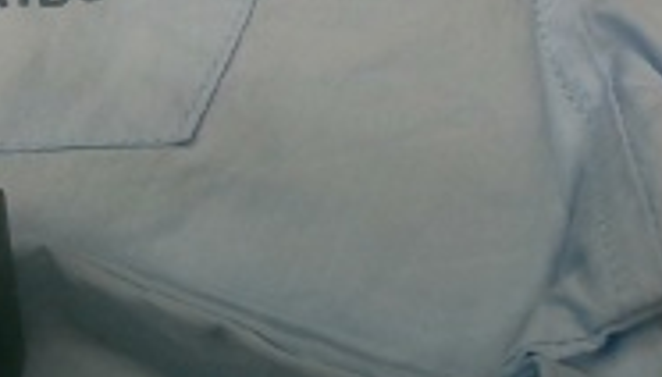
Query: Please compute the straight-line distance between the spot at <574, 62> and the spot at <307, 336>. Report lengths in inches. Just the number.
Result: 2.0
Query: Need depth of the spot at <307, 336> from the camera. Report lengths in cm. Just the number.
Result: 8.8
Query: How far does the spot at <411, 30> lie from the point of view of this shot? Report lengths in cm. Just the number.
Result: 10.7
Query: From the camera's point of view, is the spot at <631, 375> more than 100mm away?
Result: No
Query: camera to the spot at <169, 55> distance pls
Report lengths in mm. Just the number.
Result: 105
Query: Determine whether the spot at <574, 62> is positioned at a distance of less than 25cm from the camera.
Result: Yes
